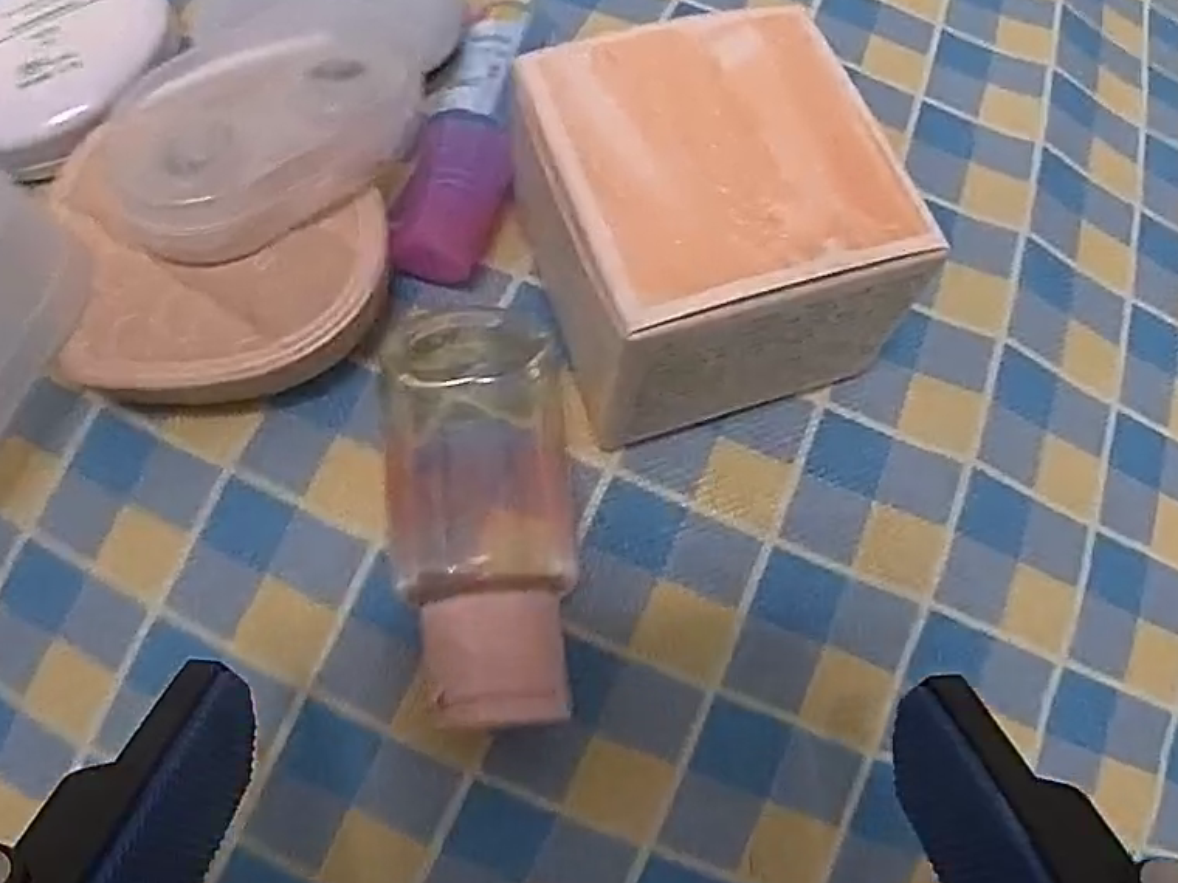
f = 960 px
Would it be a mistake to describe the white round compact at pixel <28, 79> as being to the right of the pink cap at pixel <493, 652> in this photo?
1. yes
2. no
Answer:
1
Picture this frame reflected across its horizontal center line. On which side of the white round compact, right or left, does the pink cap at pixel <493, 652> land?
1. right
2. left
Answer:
1
